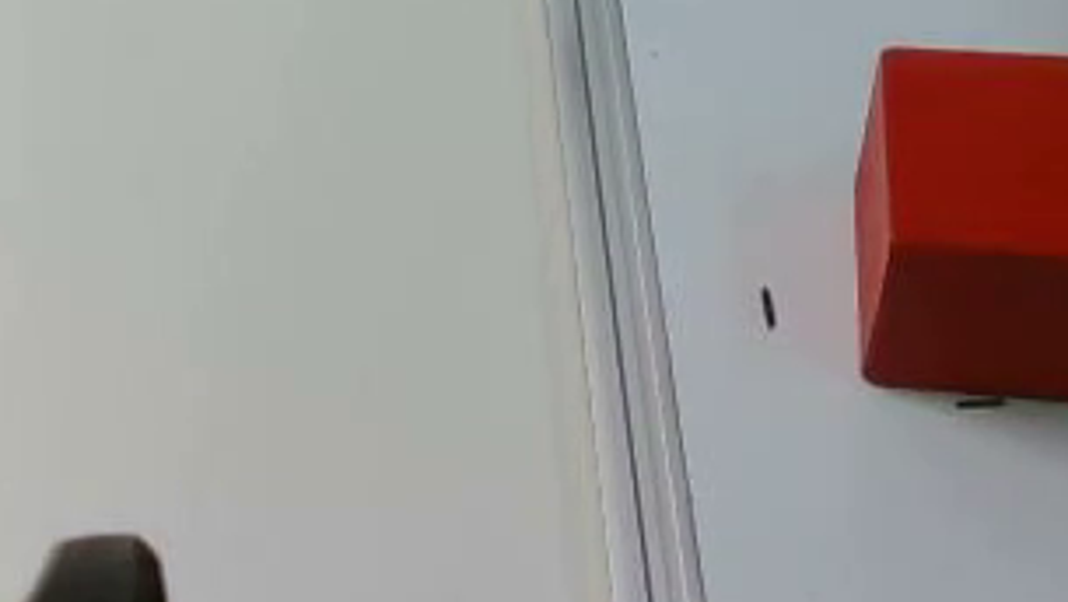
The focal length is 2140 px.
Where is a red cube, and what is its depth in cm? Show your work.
Position in the image: (1013, 208)
Edge pixels: (1006, 393), (1024, 58)
Size in pixels = sqrt((1024 - 1006)^2 + (393 - 58)^2) = 335 px
Physical size: about 6.6 cm
Depth = focal length * physical size / size in pixels = 2140 * 6.6 / 335 = 42.2 cm
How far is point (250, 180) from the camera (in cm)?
48.2
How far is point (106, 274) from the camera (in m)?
0.467
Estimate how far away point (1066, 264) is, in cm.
39.1
